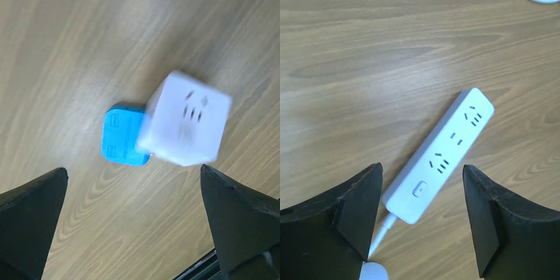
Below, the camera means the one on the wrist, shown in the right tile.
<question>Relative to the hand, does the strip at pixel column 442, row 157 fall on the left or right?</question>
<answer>Right, I think.</answer>
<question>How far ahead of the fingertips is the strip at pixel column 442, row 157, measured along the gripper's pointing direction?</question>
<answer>Close to 69 mm.</answer>
